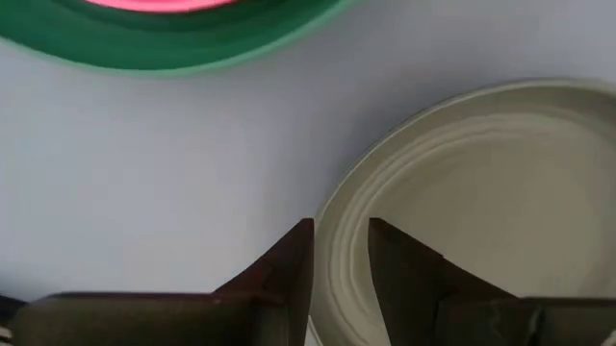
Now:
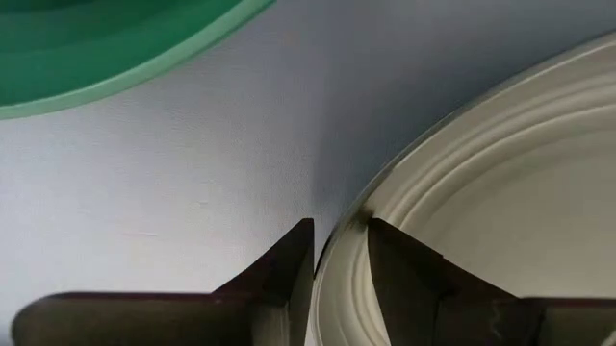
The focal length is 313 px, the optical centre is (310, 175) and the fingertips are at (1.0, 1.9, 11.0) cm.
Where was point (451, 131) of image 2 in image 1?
[401, 137]
